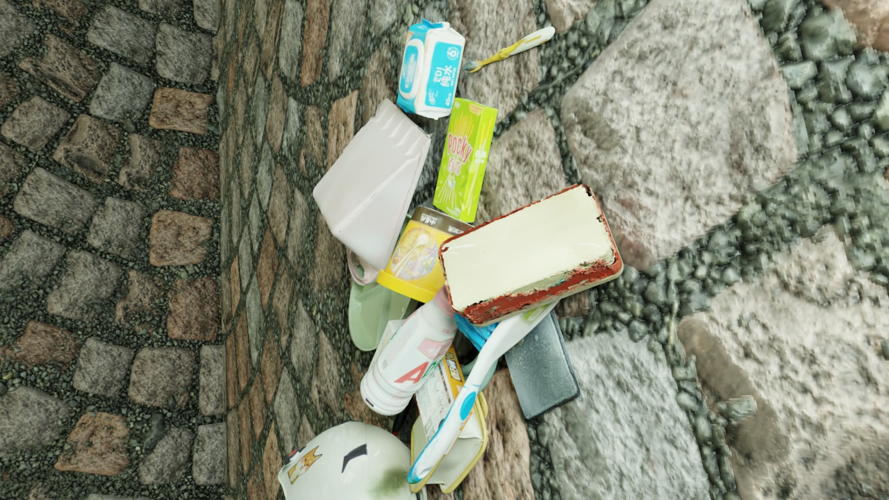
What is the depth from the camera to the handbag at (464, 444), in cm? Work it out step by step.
Edge pixels: (443, 362), (443, 492)
Real size across the view ≈ 18.0 cm
Apparent size = 492 - 362 = 130 px
Focal length ≈ 640 px
Distance from the camera = focal length × real size / apparent size = 640 × 18.0 / 130 = 88.6 cm
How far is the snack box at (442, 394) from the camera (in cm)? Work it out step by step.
Edge pixels: (452, 347), (428, 440)
Real size across the view ≈ 12.1 cm
Apparent size = √((452 - 428)² + (440 - 347)²) = 96 px
Distance from the camera = focal length × real size / apparent size = 640 × 12.1 / 96 = 80.7 cm
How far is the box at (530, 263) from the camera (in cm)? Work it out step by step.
Edge pixels: (444, 288), (607, 222)
Real size across the view ≈ 17.3 cm
Apparent size = √((607 - 444)² + (288 - 222)²) = 176 px
Distance from the camera = focal length × real size / apparent size = 640 × 17.3 / 176 = 62.9 cm
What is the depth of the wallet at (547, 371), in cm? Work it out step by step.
Edge pixels: (546, 315), (573, 399)
Real size across the view ≈ 10.0 cm
Apparent size = √((573 - 546)² + (399 - 315)²) = 88 px
Distance from the camera = focal length × real size / apparent size = 640 × 10.0 / 88 = 72.7 cm
